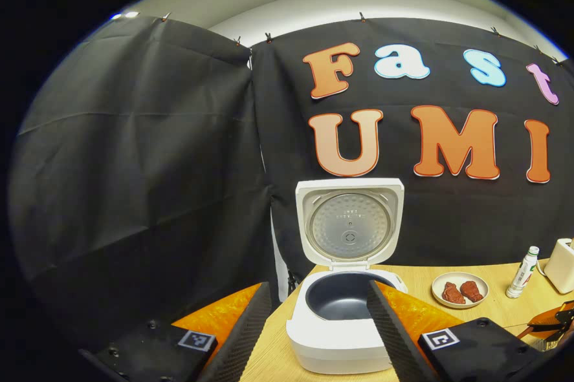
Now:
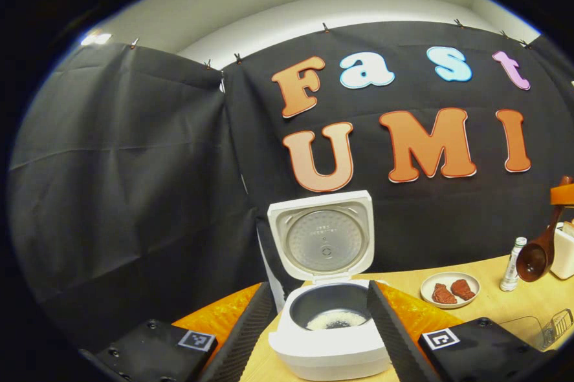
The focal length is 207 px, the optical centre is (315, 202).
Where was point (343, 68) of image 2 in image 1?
[378, 57]
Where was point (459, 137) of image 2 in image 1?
[487, 140]
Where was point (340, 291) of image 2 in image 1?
[357, 281]
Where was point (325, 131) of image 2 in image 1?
[354, 116]
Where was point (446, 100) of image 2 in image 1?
[478, 102]
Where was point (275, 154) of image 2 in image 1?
[299, 133]
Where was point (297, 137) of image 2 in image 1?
[324, 119]
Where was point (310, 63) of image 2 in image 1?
[344, 48]
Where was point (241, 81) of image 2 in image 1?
[271, 60]
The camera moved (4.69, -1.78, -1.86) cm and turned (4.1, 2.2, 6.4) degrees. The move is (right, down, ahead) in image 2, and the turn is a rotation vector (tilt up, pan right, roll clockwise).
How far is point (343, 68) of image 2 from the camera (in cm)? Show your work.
In image 1: (378, 57)
Lens distortion: too large to triangulate
Estimated depth ≈ 72.8 cm
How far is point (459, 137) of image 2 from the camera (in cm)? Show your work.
In image 1: (487, 140)
Lens distortion: too large to triangulate
Estimated depth ≈ 58.3 cm
